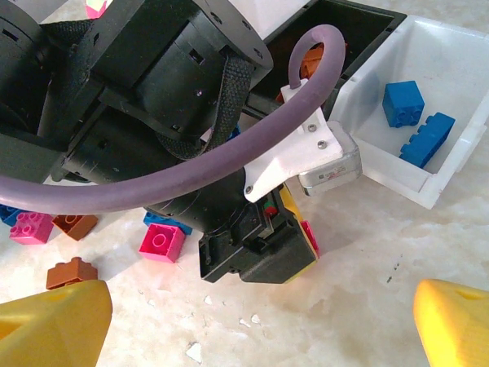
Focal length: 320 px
To drag the blue lego at (x=417, y=152) away from the pink lego at (x=33, y=227), should I pull it rightward in the picture?
yes

If I poke the pink lego at (x=33, y=227) on its right side, will it slide toward the centre of the photo?
no

Seen from the camera, is the motion right or left when the hand shifts sideways from where the blue brick at (x=8, y=214) is to where the blue lego at (x=417, y=152) is?
right

